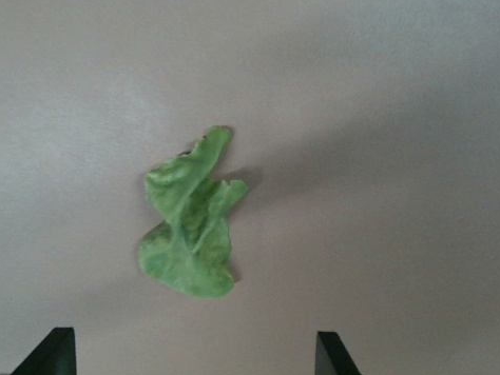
Along where the gripper points, the separation between its tips and the green lettuce seen at (184, 251) is 115 mm.
To point right at the green lettuce seen at (184, 251), I need to shift 15 mm to the left and 16 mm up.
